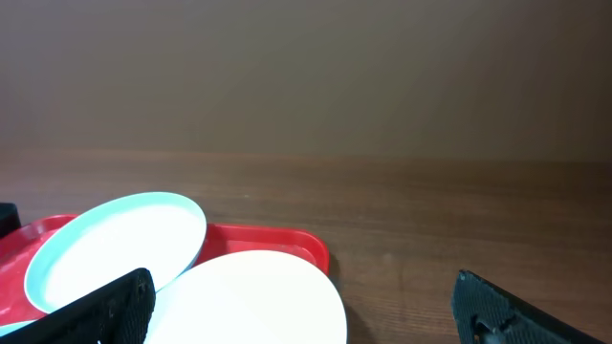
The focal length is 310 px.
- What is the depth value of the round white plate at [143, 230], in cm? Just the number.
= 39.8
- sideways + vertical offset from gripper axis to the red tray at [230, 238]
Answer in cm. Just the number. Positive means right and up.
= (-9.3, -16.8)
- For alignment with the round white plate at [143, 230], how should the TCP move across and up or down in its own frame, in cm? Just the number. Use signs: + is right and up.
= (-20.7, -16.4)
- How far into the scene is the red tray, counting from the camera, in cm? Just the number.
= 39.0
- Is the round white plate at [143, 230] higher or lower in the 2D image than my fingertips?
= higher
